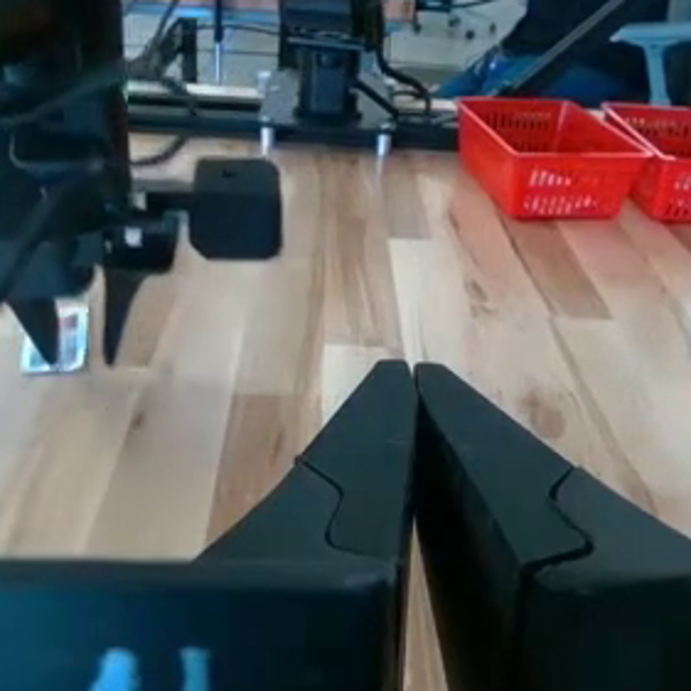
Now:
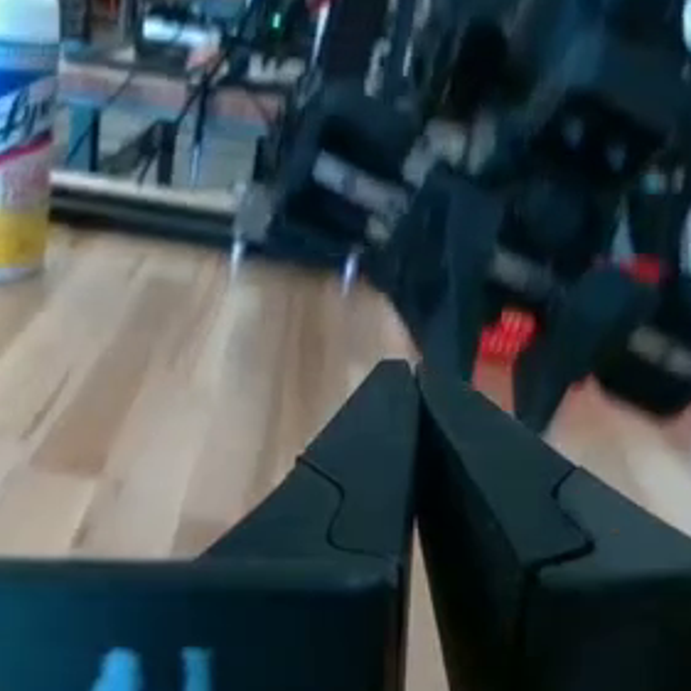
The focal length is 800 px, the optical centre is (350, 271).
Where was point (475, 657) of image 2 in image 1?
on the gripper
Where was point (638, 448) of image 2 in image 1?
[690, 295]
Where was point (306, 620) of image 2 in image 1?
on the gripper
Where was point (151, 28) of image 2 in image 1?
out of view
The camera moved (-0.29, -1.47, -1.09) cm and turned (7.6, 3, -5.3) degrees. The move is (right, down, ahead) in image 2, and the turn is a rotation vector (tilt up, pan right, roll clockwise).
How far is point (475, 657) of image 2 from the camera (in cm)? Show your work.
Match in image 1: it moves with the camera, so can't triangulate
Depth by eye ≈ 7.4 cm
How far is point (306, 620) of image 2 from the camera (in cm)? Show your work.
Match in image 1: it moves with the camera, so can't triangulate
Depth by eye ≈ 3.5 cm
